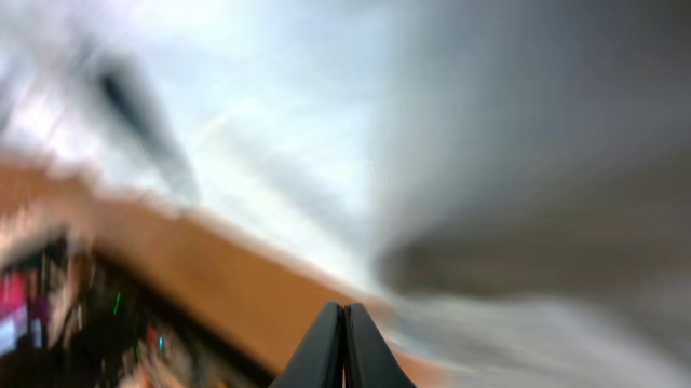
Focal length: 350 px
fingertips to the grey garment at pixel (533, 193) - 58 mm
